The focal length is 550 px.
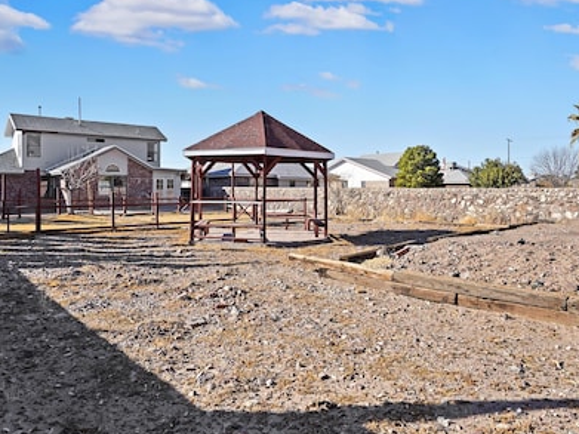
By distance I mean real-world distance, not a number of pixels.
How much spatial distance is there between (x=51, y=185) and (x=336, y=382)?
34.8 meters

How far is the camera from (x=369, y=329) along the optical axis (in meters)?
5.93

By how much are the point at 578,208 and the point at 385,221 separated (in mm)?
7404

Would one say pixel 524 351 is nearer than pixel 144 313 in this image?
Yes

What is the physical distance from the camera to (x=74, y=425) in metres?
3.95

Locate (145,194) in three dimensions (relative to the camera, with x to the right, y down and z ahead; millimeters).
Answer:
(-9203, -1462, 36478)

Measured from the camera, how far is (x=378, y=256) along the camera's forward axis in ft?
35.7

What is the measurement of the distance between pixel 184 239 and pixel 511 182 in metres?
31.0

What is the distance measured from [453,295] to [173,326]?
3.53 meters

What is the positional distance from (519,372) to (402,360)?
3.29ft

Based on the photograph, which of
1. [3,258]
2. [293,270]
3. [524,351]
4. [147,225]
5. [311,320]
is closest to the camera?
[524,351]

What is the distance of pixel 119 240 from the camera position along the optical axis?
1588 centimetres

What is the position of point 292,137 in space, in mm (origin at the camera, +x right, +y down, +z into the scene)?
(102, -2182, 14904)

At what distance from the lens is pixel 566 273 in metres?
7.63

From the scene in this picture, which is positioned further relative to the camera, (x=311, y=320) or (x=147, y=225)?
(x=147, y=225)

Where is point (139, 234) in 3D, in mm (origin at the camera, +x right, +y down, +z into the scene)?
(-4643, 546, 17735)

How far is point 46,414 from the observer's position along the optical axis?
415 cm

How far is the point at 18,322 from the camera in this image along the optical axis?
669cm

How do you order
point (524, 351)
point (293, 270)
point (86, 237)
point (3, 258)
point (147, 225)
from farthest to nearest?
point (147, 225) → point (86, 237) → point (3, 258) → point (293, 270) → point (524, 351)

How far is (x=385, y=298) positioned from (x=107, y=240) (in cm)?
1045

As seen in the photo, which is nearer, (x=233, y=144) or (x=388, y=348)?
(x=388, y=348)

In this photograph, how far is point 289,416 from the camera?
3.87 metres

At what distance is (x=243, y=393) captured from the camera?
4.32m
